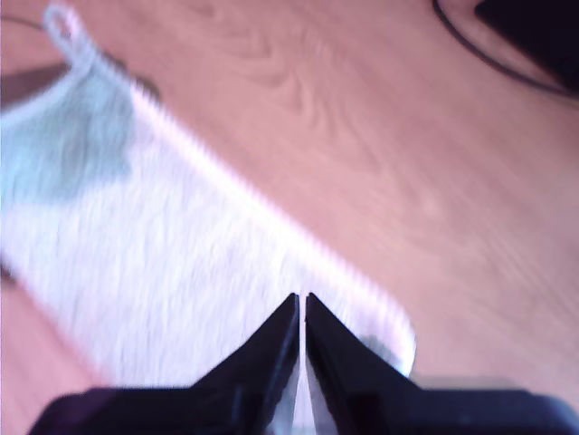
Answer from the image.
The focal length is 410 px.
(1) Which of the spot at pixel x=261, y=361 and the spot at pixel x=186, y=346 is at the greater distance from the camera?
Solution: The spot at pixel x=186, y=346, by depth.
(2) distance from camera to the spot at pixel x=276, y=351?
Solution: 3.6 inches from the camera.
(3) depth of the spot at pixel x=191, y=314
Solution: That's 9.5 inches.
(4) what depth is the spot at pixel x=466, y=156 at
Solution: Maybe 11.2 inches.
(5) I want to know how far the spot at pixel x=296, y=353 is from the camera.
Solution: 4.4 inches, roughly.
